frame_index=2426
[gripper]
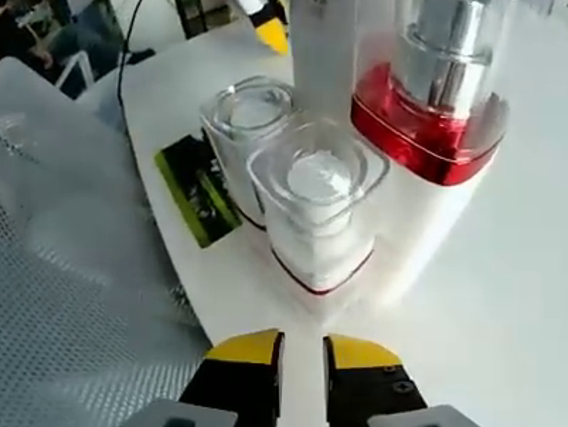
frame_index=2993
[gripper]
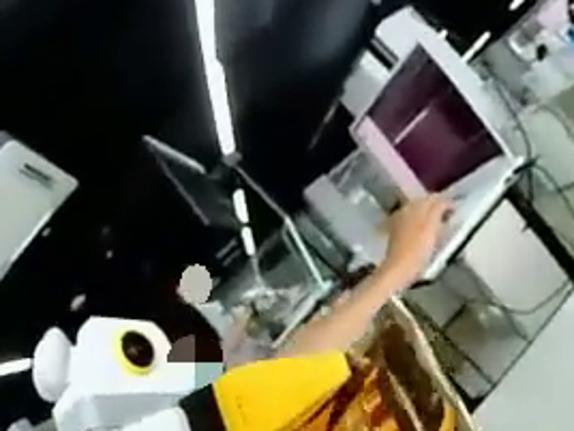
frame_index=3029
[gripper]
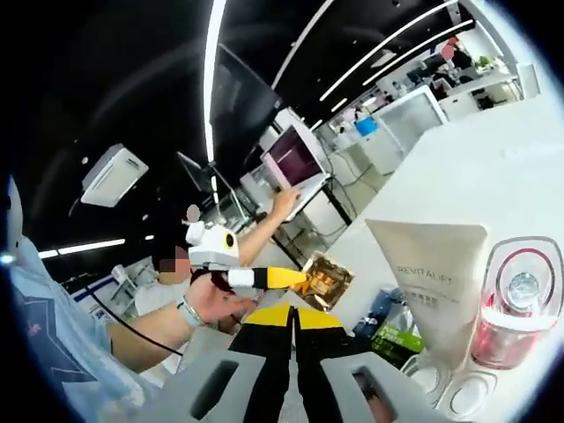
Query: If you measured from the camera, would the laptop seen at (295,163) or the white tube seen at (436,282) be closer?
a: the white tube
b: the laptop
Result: a: the white tube
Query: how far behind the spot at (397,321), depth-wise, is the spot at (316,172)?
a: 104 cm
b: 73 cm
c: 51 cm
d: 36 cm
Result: c: 51 cm
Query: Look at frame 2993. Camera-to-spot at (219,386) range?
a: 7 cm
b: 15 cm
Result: b: 15 cm
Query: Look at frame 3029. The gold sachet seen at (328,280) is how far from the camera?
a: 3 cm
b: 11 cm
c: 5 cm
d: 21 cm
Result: d: 21 cm
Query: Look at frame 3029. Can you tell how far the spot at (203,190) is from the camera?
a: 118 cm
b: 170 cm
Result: a: 118 cm
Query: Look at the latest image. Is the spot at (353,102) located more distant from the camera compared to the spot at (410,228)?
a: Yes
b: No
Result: a: Yes
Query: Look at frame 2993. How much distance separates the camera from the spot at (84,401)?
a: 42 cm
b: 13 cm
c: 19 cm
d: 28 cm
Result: c: 19 cm
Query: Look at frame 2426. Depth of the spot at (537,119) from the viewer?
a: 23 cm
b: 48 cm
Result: a: 23 cm
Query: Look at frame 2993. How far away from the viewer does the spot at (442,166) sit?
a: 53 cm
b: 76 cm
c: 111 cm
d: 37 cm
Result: b: 76 cm
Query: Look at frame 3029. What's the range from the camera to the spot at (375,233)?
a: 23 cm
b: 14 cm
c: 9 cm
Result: c: 9 cm
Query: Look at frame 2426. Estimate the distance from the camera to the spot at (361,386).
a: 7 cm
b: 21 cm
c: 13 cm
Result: a: 7 cm
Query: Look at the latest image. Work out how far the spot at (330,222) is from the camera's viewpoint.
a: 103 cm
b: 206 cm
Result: b: 206 cm
